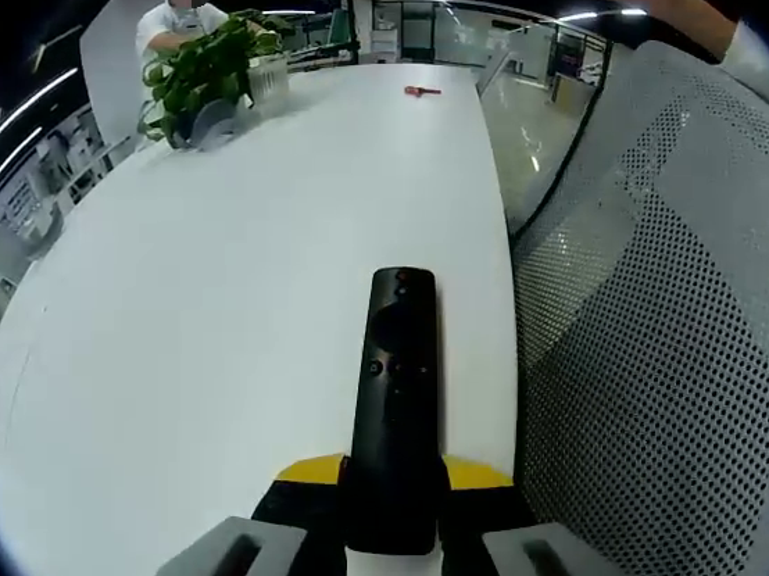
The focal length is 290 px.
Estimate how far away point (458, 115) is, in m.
0.417
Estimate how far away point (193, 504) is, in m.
0.104
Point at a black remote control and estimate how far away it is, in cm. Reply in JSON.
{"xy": [394, 471], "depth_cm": 10.7}
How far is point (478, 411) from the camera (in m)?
0.139
